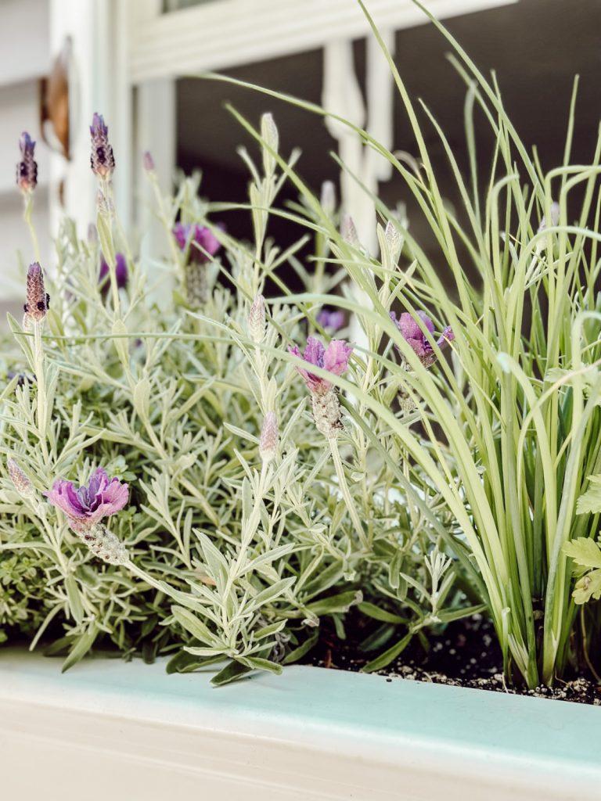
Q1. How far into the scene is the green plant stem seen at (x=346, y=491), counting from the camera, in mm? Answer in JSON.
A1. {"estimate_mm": 488}

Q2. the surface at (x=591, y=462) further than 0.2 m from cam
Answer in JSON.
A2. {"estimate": true}

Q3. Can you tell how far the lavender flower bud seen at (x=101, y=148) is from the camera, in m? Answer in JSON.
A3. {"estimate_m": 0.514}

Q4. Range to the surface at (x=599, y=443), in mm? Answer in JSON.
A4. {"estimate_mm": 482}

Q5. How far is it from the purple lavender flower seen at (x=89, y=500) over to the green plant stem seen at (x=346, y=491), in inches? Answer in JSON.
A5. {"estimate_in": 4.4}

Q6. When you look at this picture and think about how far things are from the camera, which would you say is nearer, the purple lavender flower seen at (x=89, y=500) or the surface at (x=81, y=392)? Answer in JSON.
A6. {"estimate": "purple lavender flower seen at (x=89, y=500)"}

